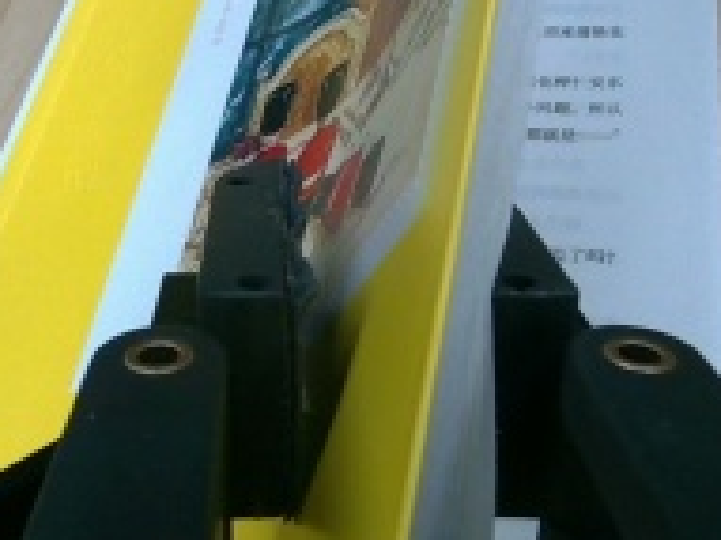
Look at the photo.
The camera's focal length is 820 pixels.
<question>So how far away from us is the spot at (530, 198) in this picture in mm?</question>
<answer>Approximately 164 mm.</answer>
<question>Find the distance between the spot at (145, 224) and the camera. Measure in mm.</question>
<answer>Close to 163 mm.</answer>
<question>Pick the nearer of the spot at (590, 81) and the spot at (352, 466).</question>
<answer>The spot at (352, 466) is closest.</answer>
